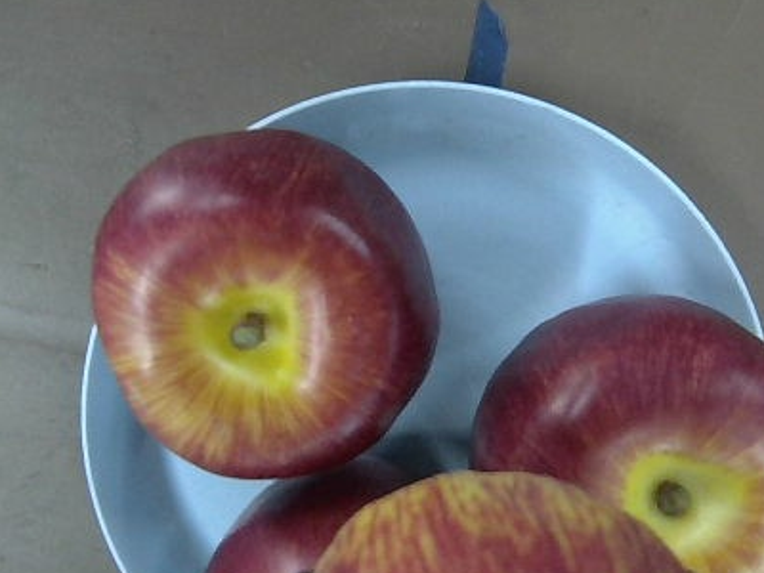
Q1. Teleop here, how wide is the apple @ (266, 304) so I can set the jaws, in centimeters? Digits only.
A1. 7.0

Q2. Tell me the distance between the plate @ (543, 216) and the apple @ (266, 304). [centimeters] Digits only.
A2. 8.8

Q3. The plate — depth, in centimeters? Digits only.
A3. 23.6

